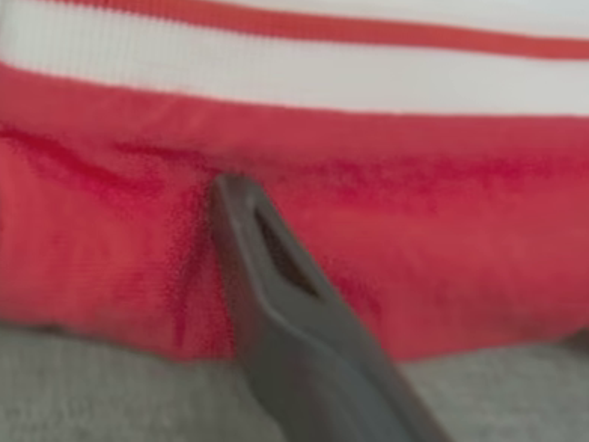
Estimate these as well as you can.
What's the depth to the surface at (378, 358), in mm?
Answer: It's roughly 81 mm from the lens.
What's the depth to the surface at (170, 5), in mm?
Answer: It's roughly 97 mm from the lens.
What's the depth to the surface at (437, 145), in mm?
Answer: It's roughly 112 mm from the lens.
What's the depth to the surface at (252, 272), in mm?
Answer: It's roughly 88 mm from the lens.
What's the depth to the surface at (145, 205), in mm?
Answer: It's roughly 98 mm from the lens.
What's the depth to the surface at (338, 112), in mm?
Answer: It's roughly 105 mm from the lens.
